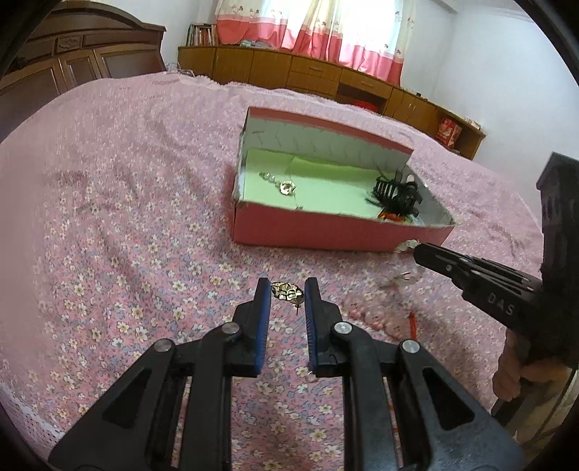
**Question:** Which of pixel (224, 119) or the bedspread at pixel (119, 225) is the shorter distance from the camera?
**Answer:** bedspread at pixel (119, 225)

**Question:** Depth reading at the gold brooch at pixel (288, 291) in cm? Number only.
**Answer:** 12.4

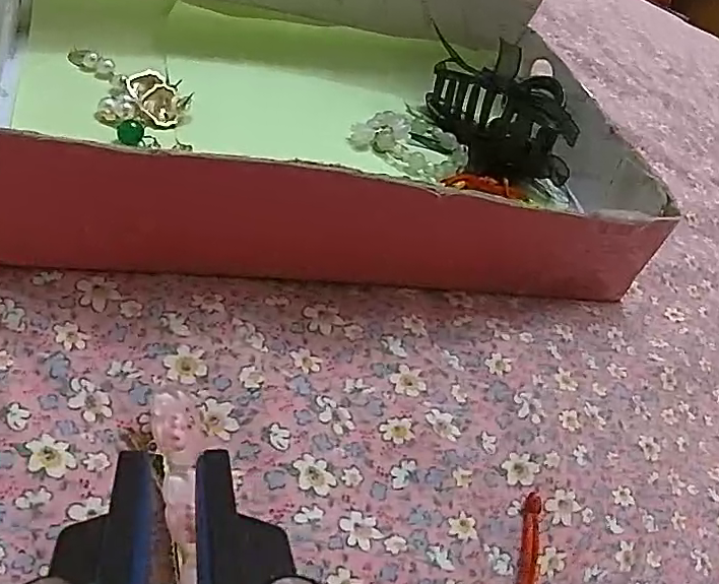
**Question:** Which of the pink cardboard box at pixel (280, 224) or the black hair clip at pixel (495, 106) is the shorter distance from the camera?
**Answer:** pink cardboard box

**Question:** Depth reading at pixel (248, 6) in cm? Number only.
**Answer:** 27.9

